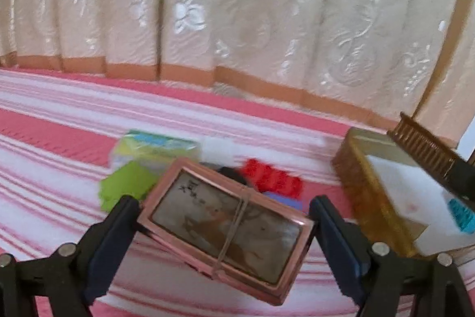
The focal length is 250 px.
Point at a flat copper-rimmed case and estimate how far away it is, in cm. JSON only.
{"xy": [227, 224], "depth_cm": 9.9}
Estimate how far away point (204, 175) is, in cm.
11.2
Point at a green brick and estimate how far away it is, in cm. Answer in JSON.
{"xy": [125, 183], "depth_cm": 17.5}
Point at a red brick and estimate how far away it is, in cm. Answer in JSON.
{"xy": [274, 179], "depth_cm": 23.3}
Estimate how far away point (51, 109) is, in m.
0.283
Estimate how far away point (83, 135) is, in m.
0.256
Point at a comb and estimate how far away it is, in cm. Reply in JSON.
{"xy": [422, 147], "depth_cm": 13.9}
